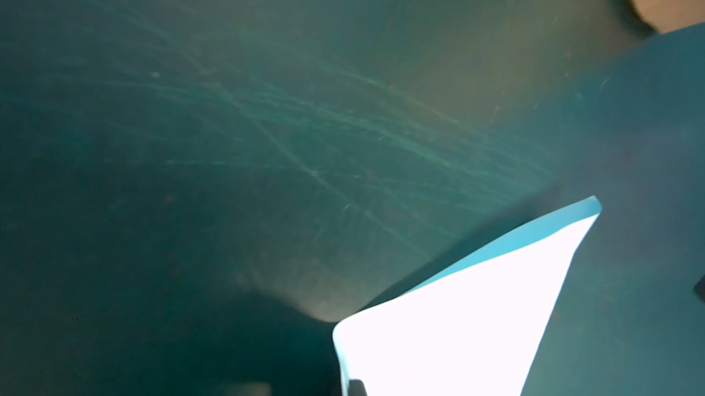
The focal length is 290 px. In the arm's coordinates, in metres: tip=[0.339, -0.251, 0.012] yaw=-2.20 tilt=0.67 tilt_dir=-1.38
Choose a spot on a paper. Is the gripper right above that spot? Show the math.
Paper: at (440, 349)
Spot straight below the gripper: (346, 374)
Error right in the picture ≈ 0.042 m
Error up in the picture ≈ 0.000 m
Picture right, in the arm's axes = (cos(yaw), sin(yaw)) = (cos(-2.20), sin(-2.20)) = (-0.589, -0.808)
Picture up, in the arm's axes = (-sin(yaw), cos(yaw)) = (0.808, -0.589)
Move = error right · picture right + error up · picture up = 0.042 · (-0.589, -0.808) + 0.000 · (0.808, -0.589) = (-0.025, -0.034) m
Goal = tip + move = (0.339, -0.251) + (-0.025, -0.034) = (0.314, -0.285) m
Length of the move = √((-0.025)² + (-0.034)²) = 0.042 m
Lined up (within 0.02 m)? 0.042 ≥ 0.02, so no
